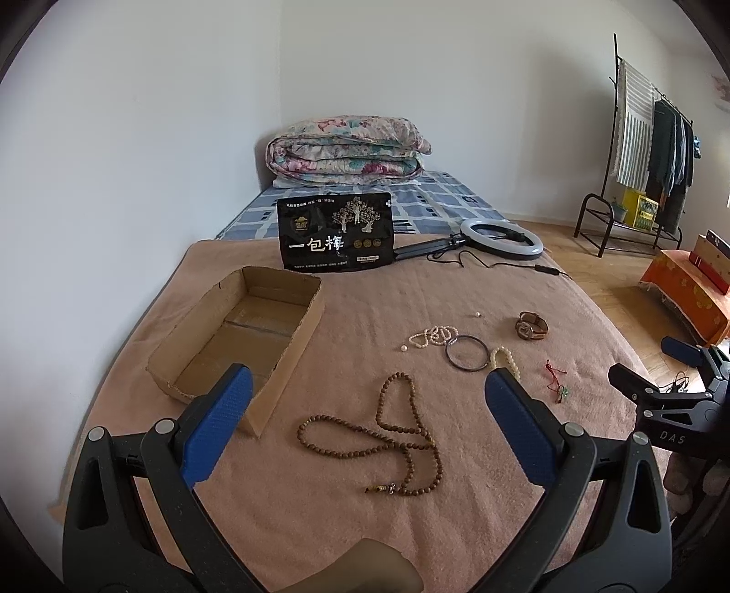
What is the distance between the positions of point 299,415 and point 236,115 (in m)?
1.05

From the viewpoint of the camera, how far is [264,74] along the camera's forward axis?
1045 millimetres

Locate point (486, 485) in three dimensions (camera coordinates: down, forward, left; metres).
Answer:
(0.213, 0.228, -0.130)

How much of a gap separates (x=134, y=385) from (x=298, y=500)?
0.30m

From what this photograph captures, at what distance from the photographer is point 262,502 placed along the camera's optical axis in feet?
0.70

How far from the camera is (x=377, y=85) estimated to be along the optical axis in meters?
1.36

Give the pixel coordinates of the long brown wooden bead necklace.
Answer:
(392, 438)

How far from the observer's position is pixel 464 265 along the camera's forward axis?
2.026ft

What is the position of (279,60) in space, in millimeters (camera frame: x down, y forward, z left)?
(-1353, 1218, 513)

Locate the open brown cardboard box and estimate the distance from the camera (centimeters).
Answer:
(237, 337), 40.5 centimeters

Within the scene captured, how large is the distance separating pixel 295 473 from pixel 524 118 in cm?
214.9

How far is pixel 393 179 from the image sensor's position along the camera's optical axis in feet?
4.09

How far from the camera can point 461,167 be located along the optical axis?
166.7 centimetres

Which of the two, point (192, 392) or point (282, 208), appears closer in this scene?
point (192, 392)

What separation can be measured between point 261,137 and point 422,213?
0.85 m

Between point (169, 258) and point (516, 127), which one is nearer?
point (169, 258)

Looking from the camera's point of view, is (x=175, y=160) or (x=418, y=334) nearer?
(x=418, y=334)

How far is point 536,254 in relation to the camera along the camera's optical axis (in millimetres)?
651

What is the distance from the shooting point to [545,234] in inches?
66.35
